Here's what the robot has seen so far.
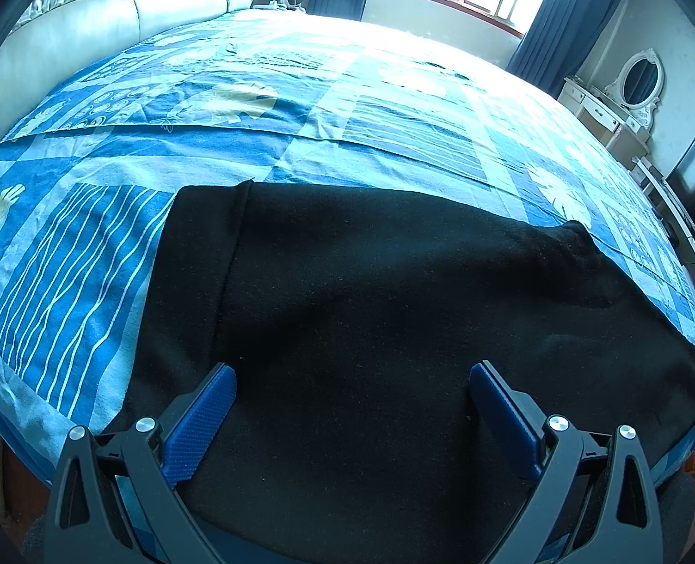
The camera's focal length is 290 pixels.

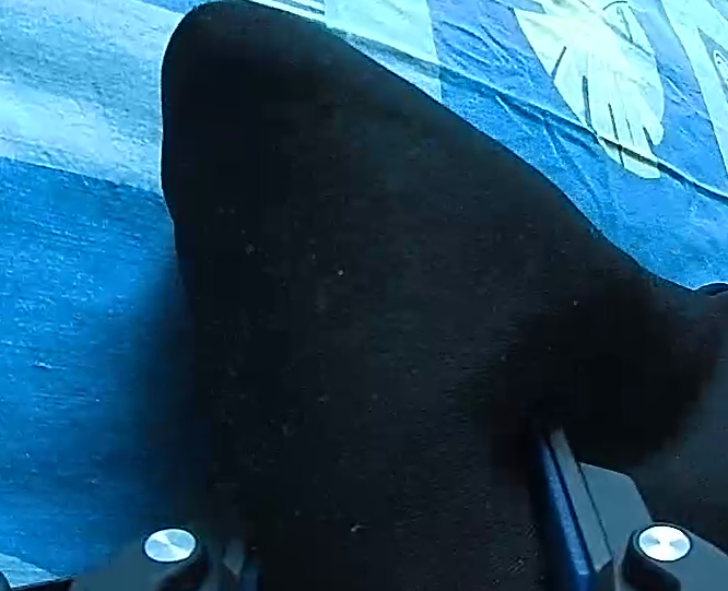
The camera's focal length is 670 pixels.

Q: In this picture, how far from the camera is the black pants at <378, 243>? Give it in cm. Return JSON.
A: {"estimate_cm": 9.4}
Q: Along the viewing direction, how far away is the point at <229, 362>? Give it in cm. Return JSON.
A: {"estimate_cm": 9.5}
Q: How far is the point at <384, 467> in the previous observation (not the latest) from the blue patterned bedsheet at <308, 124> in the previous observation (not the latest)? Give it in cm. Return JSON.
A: {"estimate_cm": 26.9}
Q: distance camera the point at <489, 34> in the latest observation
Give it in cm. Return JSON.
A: {"estimate_cm": 20.6}
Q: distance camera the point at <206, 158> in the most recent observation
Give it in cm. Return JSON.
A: {"estimate_cm": 9.8}
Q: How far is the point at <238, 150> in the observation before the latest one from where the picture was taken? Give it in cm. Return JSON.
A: {"estimate_cm": 20.0}
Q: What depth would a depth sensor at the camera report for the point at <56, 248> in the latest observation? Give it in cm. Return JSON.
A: {"estimate_cm": 10.6}
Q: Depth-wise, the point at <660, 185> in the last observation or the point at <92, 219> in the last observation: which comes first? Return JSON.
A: {"estimate": "point at <92, 219> in the last observation"}
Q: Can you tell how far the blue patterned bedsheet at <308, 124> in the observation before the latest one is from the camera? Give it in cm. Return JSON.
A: {"estimate_cm": 23.8}
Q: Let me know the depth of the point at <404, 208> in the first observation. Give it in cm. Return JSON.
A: {"estimate_cm": 14.5}
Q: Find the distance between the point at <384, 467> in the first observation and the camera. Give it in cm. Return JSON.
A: {"estimate_cm": 9.0}
